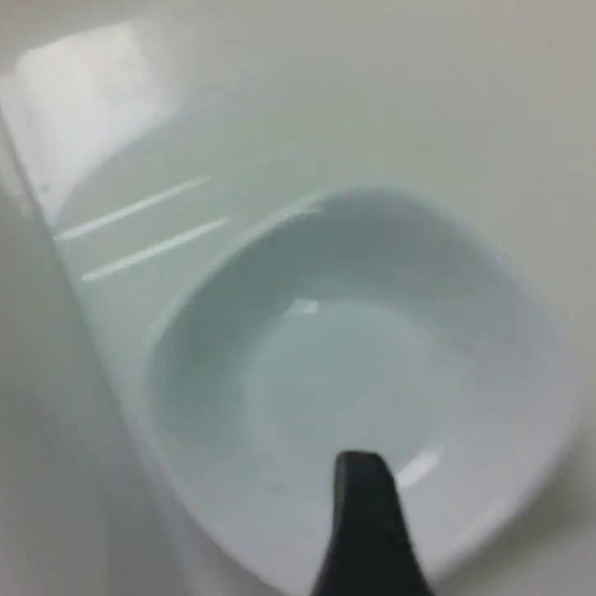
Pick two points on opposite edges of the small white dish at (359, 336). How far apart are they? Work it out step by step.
Physical span ≈ 14.9 cm
Edge pixels: (208, 534), (502, 262)
Apparent span = √((502 − 208)² + (534 − 262)²) = 401 px
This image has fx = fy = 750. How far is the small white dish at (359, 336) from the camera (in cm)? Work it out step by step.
Depth = focal length × physical span / apparent span = 750 × 14.9 / 401 = 27.9 cm
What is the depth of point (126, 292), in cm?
28.1
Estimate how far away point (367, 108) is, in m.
0.299
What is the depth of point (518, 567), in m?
0.266
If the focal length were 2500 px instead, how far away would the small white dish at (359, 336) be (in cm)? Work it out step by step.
Depth = focal length × physical span / apparent span = 2500 × 14.9 / 401 = 92.9 cm
